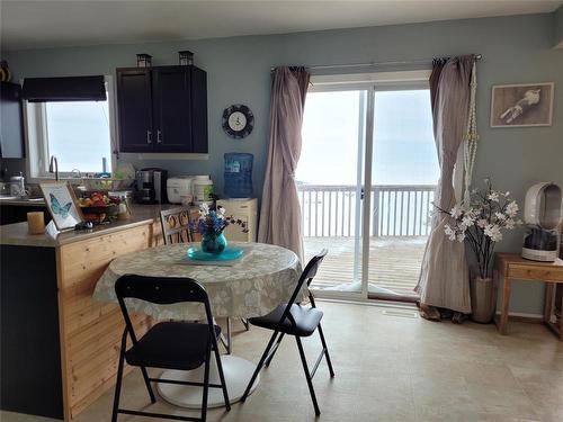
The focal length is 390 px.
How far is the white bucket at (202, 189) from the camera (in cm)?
366.0
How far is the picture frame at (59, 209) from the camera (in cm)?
219.1
